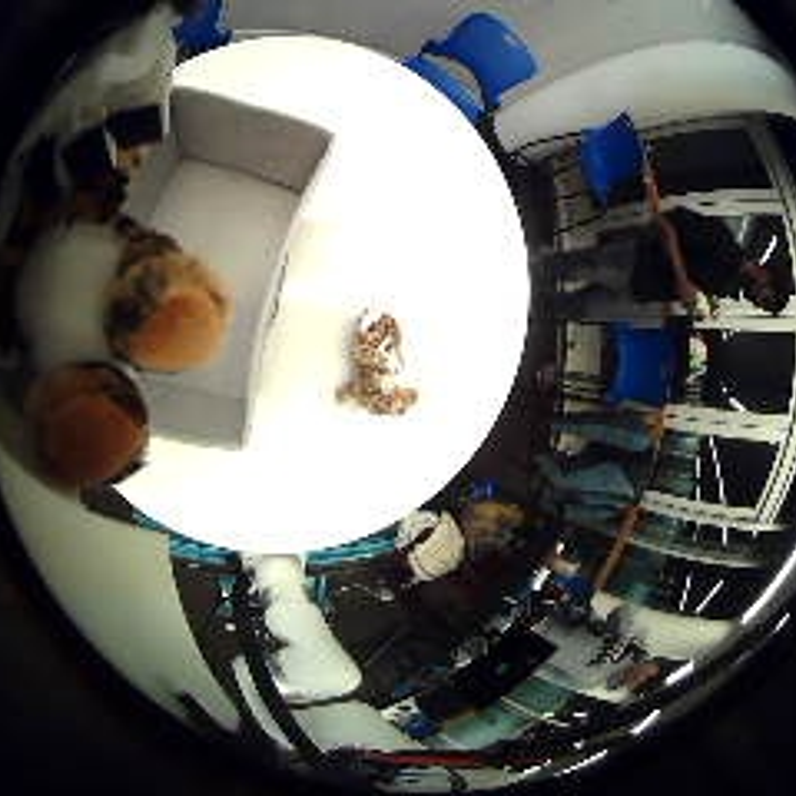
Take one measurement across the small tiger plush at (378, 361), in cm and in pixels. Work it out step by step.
Actual size ≈ 14.4 cm
Opposite edges: (378, 313), (378, 412)
Size in the image = 412 - 313 = 99 px
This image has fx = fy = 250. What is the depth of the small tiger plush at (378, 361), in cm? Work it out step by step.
Distance = focal length × actual size / size in the image = 250 × 14.4 / 99 = 36.4 cm
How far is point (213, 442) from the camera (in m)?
0.155
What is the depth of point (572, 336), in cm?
243.9
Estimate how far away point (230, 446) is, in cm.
16.3
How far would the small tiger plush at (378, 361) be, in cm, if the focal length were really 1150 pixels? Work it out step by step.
Distance = focal length × actual size / size in the image = 1150 × 14.4 / 99 = 167.3 cm
